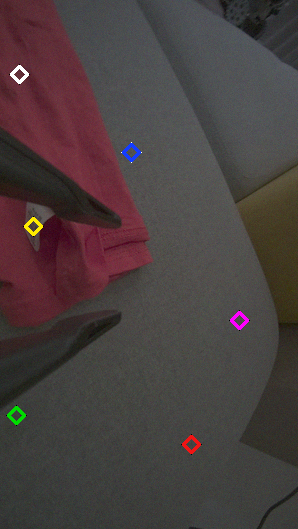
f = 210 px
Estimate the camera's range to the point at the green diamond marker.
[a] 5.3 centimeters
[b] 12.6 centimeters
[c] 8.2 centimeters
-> b
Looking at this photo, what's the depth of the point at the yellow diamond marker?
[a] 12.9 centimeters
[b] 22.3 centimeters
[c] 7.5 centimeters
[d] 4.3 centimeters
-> a
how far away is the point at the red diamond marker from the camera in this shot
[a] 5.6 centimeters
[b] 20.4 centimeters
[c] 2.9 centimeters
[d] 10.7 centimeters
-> b
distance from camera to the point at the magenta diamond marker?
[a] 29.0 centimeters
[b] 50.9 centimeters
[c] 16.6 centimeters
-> a
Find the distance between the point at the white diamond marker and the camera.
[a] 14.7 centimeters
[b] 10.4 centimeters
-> a
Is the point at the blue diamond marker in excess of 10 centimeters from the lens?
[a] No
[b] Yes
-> b
